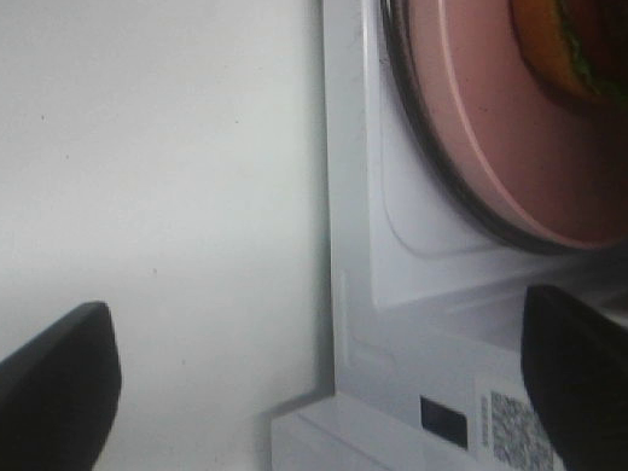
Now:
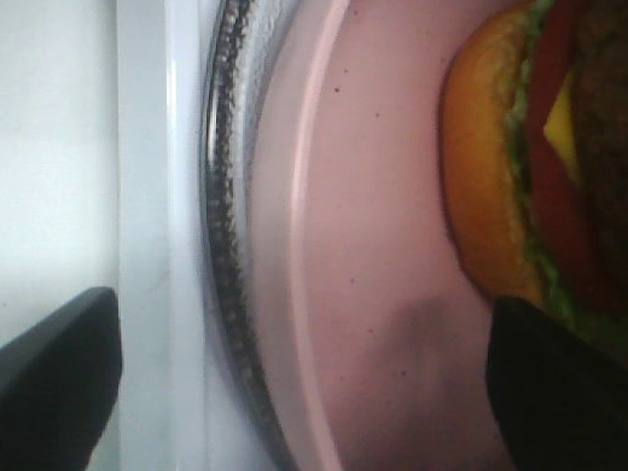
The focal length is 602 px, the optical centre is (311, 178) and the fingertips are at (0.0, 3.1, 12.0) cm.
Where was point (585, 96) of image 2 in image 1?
out of view
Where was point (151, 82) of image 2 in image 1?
out of view
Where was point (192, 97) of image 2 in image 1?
out of view
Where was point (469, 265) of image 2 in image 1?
[526, 52]
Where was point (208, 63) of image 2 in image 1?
out of view
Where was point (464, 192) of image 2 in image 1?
out of view
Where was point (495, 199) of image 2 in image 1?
out of view
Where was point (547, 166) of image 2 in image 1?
out of view
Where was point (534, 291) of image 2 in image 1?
[565, 58]
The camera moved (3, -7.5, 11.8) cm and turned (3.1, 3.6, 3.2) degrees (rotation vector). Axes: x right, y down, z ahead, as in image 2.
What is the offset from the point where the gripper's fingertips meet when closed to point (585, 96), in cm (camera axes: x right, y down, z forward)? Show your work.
Match in image 1: out of view, so can't triangulate
Depth by eye ≈ 14.1 cm
Right of the camera = (x - centre x) × depth / focal length = (585 - 311) × 14.1 / 602 = 6.4 cm
Down from the camera = (y - centre y) × depth / focal length = (96 - 178) × 14.1 / 602 = -1.9 cm
From the fingertips = (right, down, depth) - fingertips = (6.4, -1.9, 14.1) - (0.0, 3.1, 12.0) = (6.4, -5.0, 2.1) cm
Is that point where the fingertips would close? no
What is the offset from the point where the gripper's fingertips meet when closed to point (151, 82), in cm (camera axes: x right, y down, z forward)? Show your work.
Match in image 1: out of view, so can't triangulate
Depth by eye ≈ 12.7 cm
Right of the camera = (x - centre x) × depth / focal length = (151 - 311) × 12.7 / 602 = -3.4 cm
Down from the camera = (y - centre y) × depth / focal length = (82 - 178) × 12.7 / 602 = -2.0 cm
From the fingertips = (right, down, depth) - fingertips = (-3.4, -2.0, 12.7) - (0.0, 3.1, 12.0) = (-3.4, -5.1, 0.7) cm
Is that point where the fingertips would close? no
